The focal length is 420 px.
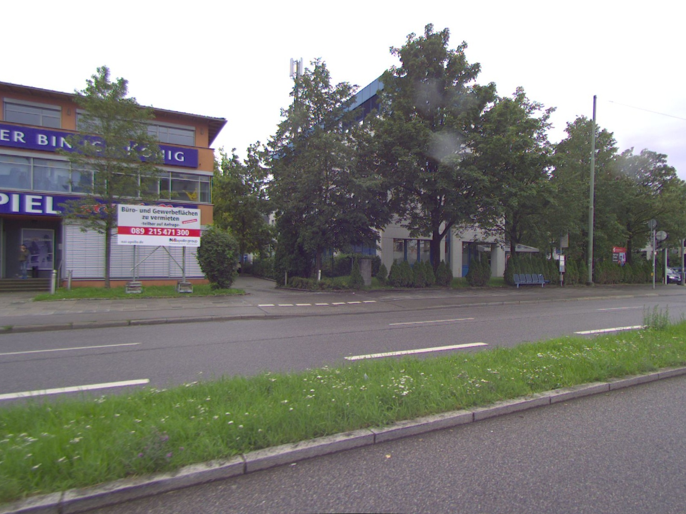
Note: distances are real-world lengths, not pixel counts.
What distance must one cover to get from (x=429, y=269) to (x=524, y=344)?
52.8ft

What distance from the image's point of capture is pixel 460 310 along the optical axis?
13848 millimetres

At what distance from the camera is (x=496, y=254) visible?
36.3m

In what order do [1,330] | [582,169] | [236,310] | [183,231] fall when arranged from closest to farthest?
[1,330]
[236,310]
[183,231]
[582,169]

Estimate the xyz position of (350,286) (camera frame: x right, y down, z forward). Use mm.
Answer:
(393, 1361, 20341)

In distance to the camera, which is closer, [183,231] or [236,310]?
[236,310]

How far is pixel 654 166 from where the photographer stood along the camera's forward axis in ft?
102

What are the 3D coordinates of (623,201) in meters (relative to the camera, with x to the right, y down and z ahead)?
(19.91, -3.76, 29.26)

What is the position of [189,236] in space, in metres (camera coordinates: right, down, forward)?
(-6.34, -0.81, 17.70)

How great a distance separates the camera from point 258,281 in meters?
28.3

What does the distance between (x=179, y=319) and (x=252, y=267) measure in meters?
26.6

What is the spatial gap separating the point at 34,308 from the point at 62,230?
11.5 m

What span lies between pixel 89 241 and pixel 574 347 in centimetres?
2374

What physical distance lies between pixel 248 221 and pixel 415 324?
30979mm

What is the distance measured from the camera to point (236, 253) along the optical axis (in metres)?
18.9

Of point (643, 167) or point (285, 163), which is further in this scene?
point (643, 167)

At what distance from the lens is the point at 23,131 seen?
21.3m

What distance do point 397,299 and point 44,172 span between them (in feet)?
62.3

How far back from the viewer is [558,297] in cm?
1936

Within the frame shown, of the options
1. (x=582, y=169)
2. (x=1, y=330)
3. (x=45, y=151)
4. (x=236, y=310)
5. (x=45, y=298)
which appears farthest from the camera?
(x=582, y=169)

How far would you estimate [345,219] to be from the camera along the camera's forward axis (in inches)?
860

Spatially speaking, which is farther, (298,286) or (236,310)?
(298,286)

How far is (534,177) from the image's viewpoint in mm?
23213
